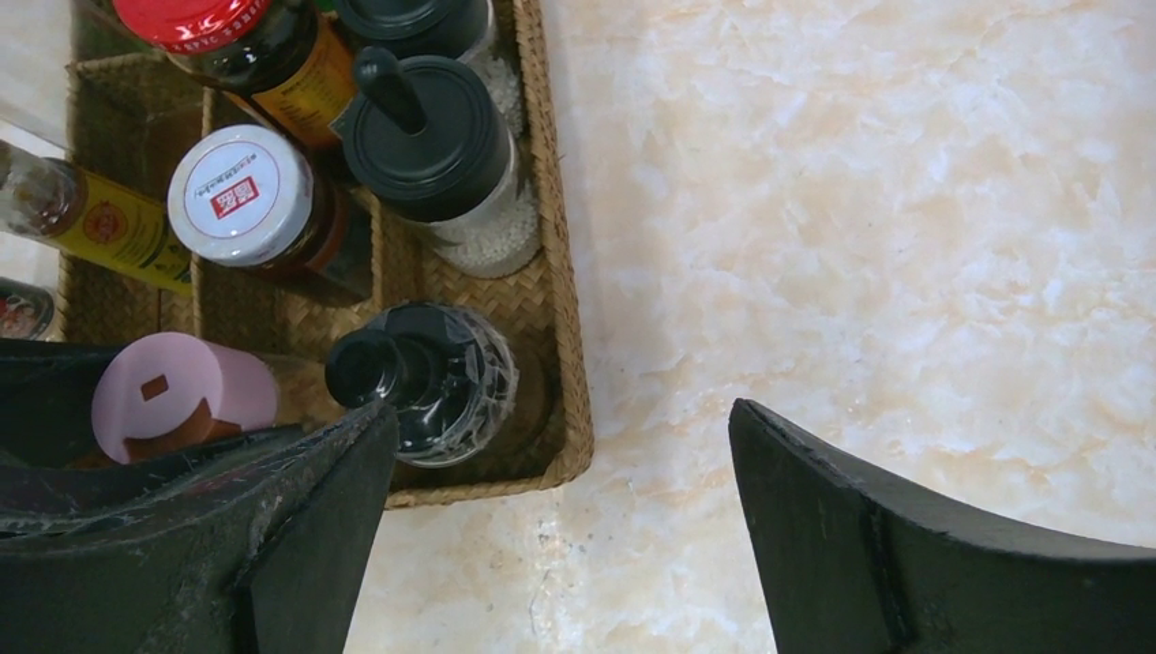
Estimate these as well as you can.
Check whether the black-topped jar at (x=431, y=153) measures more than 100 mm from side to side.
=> no
